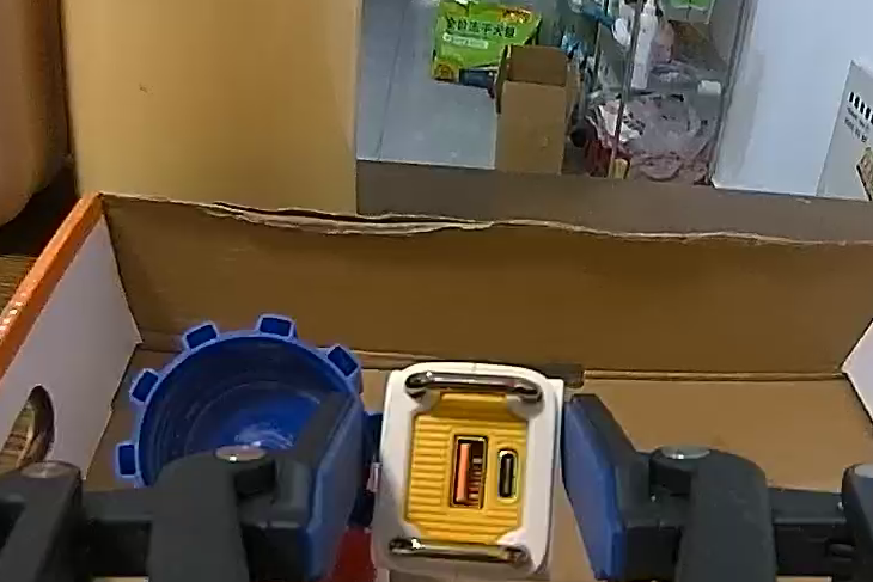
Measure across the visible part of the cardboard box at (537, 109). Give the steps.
Physical size ≈ 17.0 cm
Opposite edges: (498, 108), (572, 111)
Size in pixels = √((572 - 498)² + (111 - 108)²) = 74 px
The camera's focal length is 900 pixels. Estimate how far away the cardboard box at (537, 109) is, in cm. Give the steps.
Distance = focal length · physical size / size in pixels = 900 · 17.0 / 74 = 206.8 cm
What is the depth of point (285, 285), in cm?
32.6
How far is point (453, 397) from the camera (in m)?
0.144
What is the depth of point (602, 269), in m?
0.330
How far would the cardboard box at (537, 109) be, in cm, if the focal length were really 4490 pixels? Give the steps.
Distance = focal length · physical size / size in pixels = 4490 · 17.0 / 74 = 1031.5 cm
